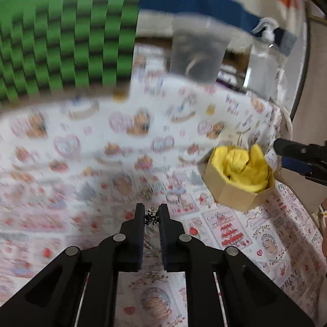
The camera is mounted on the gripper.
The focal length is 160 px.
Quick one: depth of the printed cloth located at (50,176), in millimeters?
190 millimeters
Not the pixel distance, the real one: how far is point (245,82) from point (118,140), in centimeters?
29.9 centimeters
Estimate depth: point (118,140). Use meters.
0.193 meters
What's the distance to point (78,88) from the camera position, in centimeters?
13.4 centimeters
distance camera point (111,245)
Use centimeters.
6.6 centimeters
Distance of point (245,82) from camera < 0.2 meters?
no
